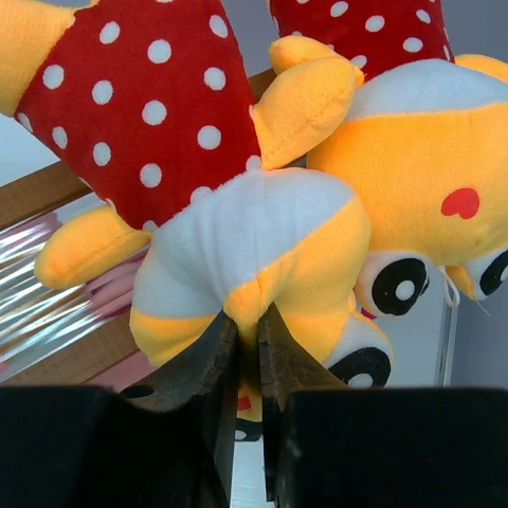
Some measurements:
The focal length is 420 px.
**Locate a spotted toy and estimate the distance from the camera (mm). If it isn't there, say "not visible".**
(233, 243), 129mm

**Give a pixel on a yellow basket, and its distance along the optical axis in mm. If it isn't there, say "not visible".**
not visible

